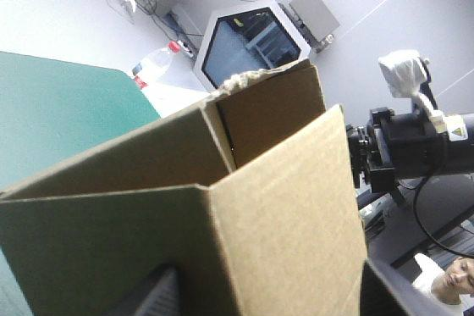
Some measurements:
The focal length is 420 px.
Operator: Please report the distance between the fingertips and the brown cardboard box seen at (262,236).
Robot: 1.6 centimetres
